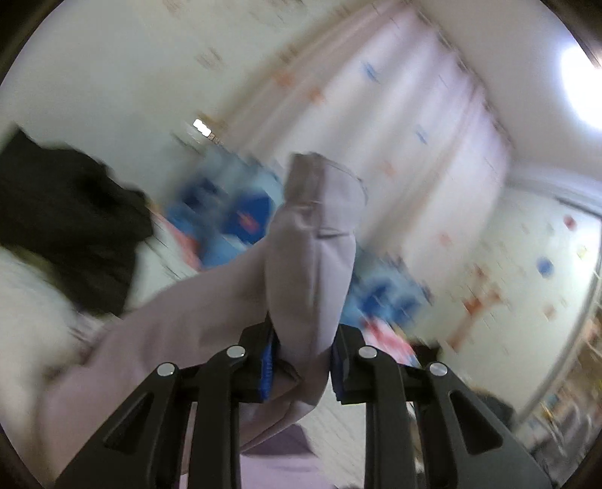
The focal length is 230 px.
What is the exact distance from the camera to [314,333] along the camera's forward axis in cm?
8.8

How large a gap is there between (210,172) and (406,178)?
98.3cm

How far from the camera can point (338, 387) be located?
0.07 metres

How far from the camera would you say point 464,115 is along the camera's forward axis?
1110mm

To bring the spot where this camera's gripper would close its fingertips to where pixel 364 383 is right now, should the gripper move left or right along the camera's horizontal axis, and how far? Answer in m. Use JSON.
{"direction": "right", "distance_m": 0.023}

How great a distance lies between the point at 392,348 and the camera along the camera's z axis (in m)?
1.07

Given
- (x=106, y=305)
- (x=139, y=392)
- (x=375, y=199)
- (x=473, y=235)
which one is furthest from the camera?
(x=473, y=235)

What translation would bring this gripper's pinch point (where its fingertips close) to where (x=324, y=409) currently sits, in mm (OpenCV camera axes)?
(76, 470, 481)

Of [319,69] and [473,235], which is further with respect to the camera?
[473,235]

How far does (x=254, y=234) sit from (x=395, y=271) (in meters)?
0.76

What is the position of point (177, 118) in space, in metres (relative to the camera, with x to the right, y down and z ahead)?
(-0.559, -0.603, 0.810)

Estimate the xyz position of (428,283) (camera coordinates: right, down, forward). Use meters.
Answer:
(0.903, 0.224, 1.452)

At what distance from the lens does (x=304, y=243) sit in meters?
0.09

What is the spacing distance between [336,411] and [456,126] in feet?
5.65

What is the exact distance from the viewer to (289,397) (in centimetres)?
9.4

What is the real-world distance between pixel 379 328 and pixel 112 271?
3.947ft

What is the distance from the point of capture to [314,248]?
8.6 cm

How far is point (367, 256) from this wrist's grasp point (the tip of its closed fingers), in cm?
111.5

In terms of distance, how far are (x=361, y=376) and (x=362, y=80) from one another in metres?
1.23

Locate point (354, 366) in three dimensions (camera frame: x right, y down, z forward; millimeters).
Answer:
(20, 43, 77)

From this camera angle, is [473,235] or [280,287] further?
[473,235]

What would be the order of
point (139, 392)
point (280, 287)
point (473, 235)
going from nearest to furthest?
1. point (139, 392)
2. point (280, 287)
3. point (473, 235)

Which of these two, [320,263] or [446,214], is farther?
[446,214]

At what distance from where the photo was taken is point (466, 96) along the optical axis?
3.515 ft

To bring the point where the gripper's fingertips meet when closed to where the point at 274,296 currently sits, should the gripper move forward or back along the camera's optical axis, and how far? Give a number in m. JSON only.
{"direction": "back", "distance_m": 0.035}

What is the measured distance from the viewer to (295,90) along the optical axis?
0.83 metres

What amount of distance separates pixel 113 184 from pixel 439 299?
201.9 centimetres
